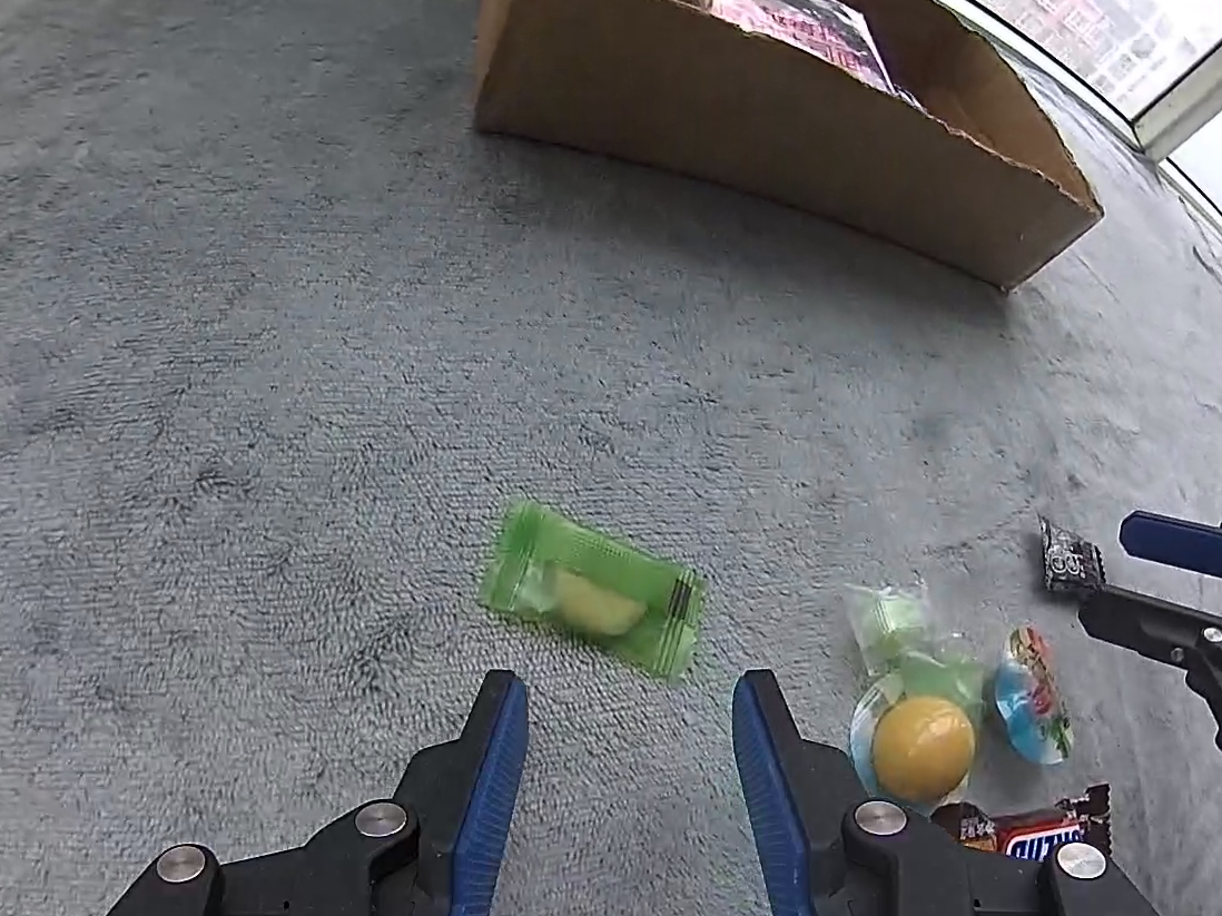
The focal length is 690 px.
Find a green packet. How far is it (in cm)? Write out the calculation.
Location: (633, 604)
Opposite edges: (496, 549), (697, 630)
Size in the image = sqrt((697 - 496)**2 + (630 - 549)**2) = 217 px
True size ~ 4.7 cm
Distance from the camera = focal length * true size / size in the image = 690 * 4.7 / 217 = 14.9 cm
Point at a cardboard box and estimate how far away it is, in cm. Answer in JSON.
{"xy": [584, 61], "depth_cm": 16.0}
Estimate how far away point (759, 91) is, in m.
0.17
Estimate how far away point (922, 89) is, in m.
0.32
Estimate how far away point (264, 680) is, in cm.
11.2
